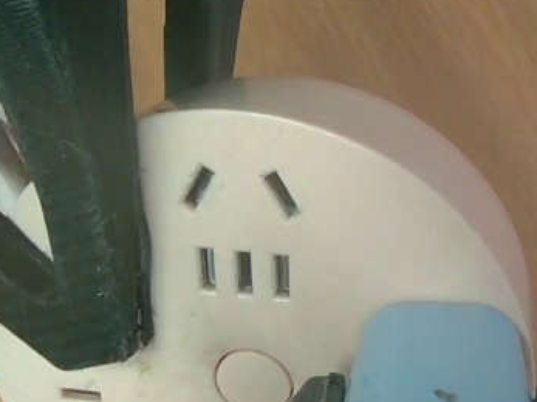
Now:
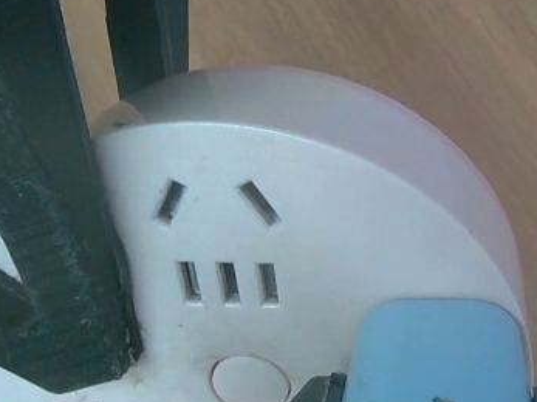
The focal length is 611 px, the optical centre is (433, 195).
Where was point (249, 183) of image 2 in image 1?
moved
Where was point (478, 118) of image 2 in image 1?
[503, 147]
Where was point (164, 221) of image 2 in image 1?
moved
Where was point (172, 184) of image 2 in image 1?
moved
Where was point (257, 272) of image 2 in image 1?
moved
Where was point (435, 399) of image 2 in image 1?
moved
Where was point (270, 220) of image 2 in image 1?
moved
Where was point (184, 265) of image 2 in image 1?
moved
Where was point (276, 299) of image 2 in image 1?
moved
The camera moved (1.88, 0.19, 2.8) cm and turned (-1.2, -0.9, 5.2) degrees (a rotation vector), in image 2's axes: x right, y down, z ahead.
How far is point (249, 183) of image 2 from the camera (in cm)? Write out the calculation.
Same point in image 1: it moved, so can't triangulate
Estimated depth: about 9.0 cm
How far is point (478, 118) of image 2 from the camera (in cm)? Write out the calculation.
Same point in image 1: (503, 147)
Lens distortion: small
Corrected for the turn = (503, 147) rotated by (1.2, 0.9, -5.2) degrees = (508, 127)
Shift in x = 508 - 478 = 30 px
Pixels from centre = 508 - 433 = 75 px
Depth = (focal length * move right - pixels from centre * move ahead) / shift = (611 * 1.88 - 75 * 2.8) / 30 = (1148.68 - 210) / 30 = 938.68 / 30 = 31.3 cm
